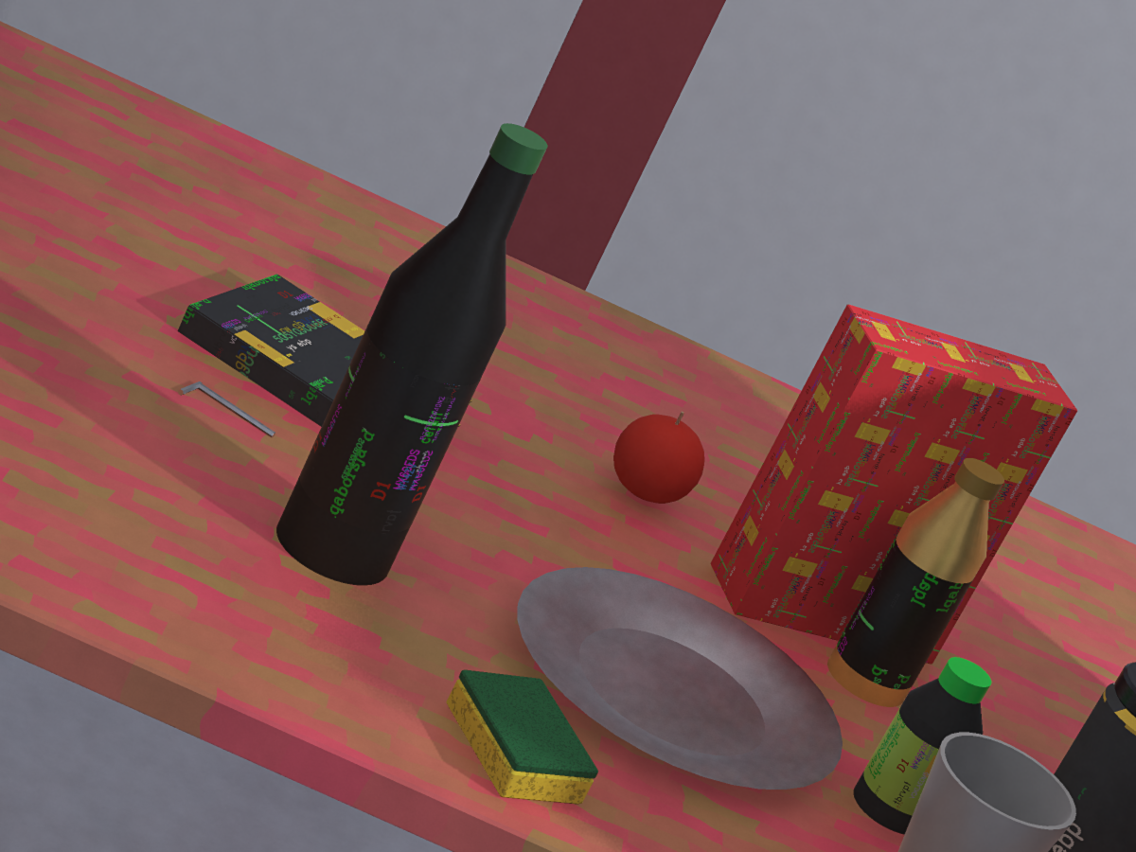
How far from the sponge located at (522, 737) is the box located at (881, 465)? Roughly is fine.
~0.4 m.
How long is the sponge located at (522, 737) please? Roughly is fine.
~0.1 m.
